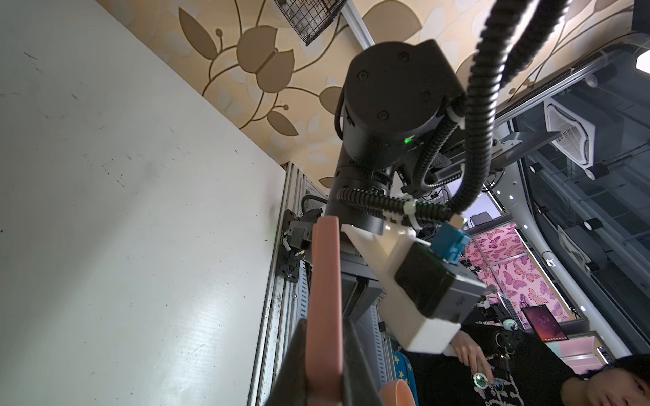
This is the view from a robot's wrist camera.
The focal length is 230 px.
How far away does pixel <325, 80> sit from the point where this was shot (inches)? 25.4
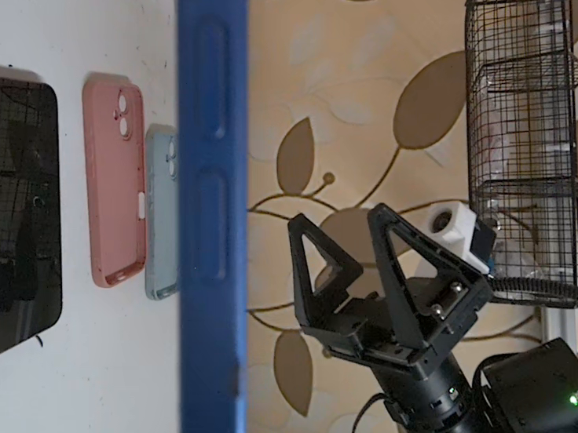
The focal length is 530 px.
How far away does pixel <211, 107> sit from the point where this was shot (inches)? 2.3
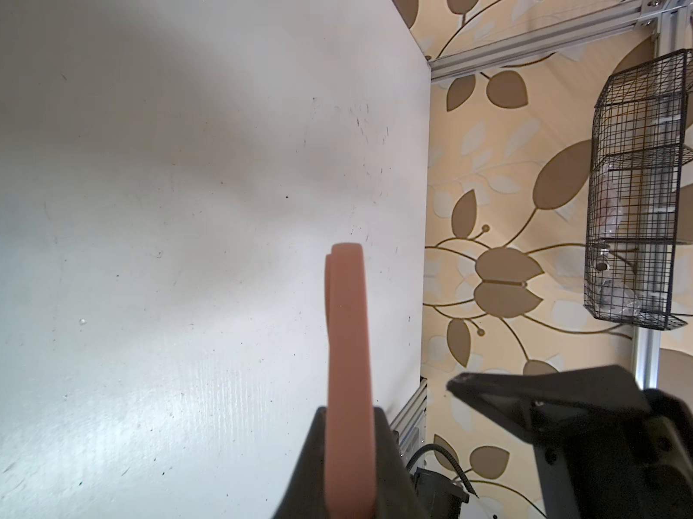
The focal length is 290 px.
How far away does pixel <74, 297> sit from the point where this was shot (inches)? 6.4
